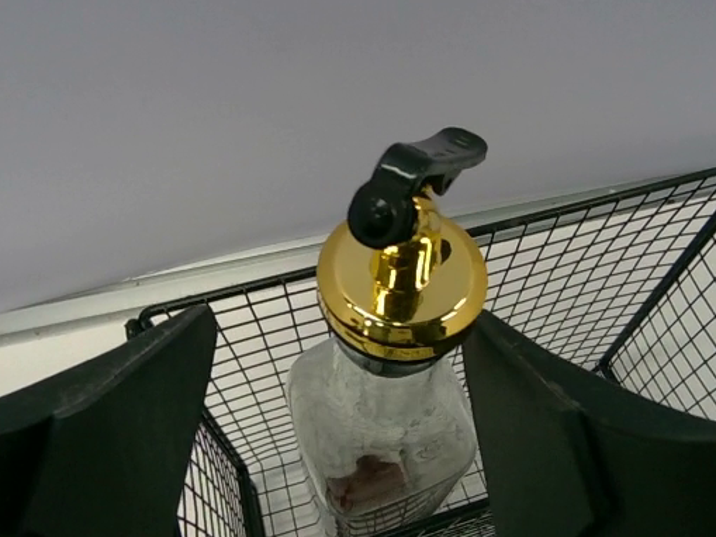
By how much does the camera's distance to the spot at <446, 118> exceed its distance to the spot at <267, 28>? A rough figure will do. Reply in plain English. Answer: The extra depth of the spot at <446, 118> over the spot at <267, 28> is 0.09 m.
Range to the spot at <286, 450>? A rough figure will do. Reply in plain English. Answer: Along the camera's viewing axis, the spot at <286, 450> is 0.38 m out.
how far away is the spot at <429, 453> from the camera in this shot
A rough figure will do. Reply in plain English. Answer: Along the camera's viewing axis, the spot at <429, 453> is 0.17 m out.
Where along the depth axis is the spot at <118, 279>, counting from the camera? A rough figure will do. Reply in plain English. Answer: From the viewpoint of this photo, the spot at <118, 279> is 0.46 m away.
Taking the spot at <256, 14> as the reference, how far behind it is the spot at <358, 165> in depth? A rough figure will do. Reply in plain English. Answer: Depth-wise, the spot at <358, 165> exceeds the spot at <256, 14> by 0.12 m.
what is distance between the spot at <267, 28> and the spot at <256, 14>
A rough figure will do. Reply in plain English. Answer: Straight-line distance, the spot at <267, 28> to the spot at <256, 14>: 0.01 m.
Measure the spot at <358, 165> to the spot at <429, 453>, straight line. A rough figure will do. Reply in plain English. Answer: The straight-line distance between the spot at <358, 165> and the spot at <429, 453> is 0.28 m.
